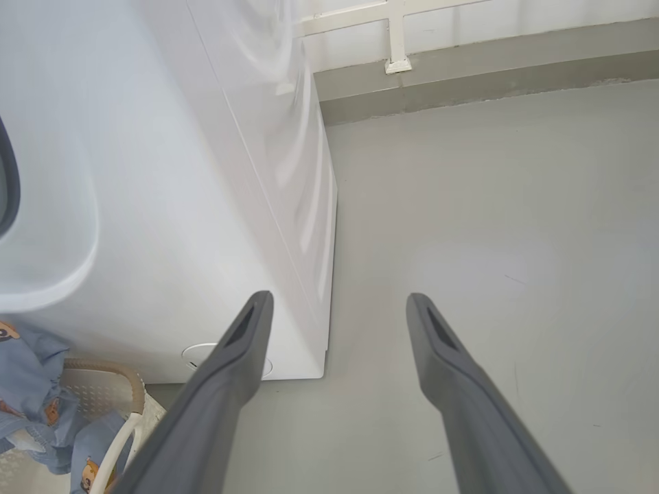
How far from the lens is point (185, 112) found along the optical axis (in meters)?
0.179

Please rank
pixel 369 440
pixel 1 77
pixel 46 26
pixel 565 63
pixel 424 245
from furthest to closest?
1. pixel 565 63
2. pixel 424 245
3. pixel 369 440
4. pixel 1 77
5. pixel 46 26

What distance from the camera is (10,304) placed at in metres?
0.344

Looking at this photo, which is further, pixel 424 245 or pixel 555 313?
pixel 424 245

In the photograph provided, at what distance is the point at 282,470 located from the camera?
38.2 cm

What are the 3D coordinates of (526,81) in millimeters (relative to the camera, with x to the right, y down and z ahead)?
(488, -408, 807)

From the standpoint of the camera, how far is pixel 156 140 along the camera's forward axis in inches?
7.50

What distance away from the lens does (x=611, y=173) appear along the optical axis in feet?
1.895

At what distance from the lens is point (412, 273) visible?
1.745ft

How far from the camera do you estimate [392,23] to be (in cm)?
81.4

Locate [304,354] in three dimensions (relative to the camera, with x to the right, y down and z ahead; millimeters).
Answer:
(-28, 121, 374)

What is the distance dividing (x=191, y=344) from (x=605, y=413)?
1.485 ft

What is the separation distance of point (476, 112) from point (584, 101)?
0.775 feet

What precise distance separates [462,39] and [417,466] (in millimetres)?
1055

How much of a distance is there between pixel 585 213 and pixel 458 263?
228 millimetres

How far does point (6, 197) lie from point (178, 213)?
0.505ft

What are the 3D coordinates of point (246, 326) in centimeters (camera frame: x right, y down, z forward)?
(-2.1, 2.0, 8.6)

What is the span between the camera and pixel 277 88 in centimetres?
32.9

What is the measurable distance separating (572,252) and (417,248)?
0.742 ft

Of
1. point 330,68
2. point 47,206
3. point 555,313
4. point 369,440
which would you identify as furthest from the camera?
point 330,68

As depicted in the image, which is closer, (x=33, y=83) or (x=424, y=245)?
(x=33, y=83)

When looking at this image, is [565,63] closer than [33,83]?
No

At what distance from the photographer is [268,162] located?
0.287m
